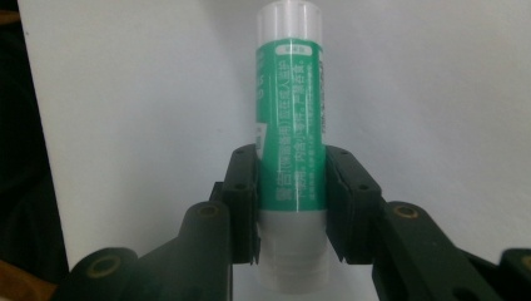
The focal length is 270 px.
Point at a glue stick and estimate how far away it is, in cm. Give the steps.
Location: (289, 99)
Endpoints: (257, 147), (323, 146)
Apparent size = sqrt((323 - 257)**2 + (147 - 146)**2) = 66 px
Real size ~ 2.0 cm
Distance from the camera = focal length * real size / apparent size = 270 * 2.0 / 66 = 8.2 cm
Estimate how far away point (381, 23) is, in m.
0.154
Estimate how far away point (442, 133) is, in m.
0.138
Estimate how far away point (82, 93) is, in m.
0.170
